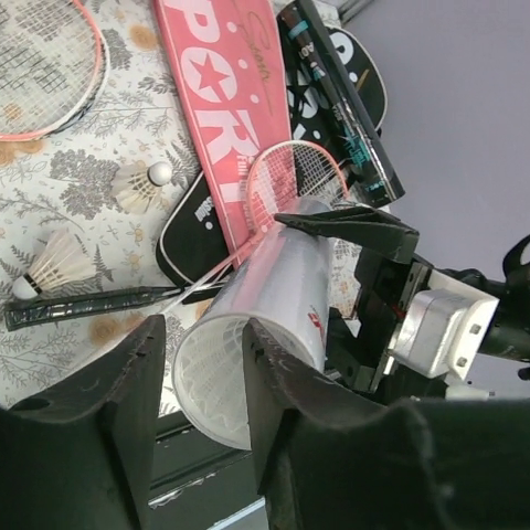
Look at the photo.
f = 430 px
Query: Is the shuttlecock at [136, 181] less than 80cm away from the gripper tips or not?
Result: Yes.
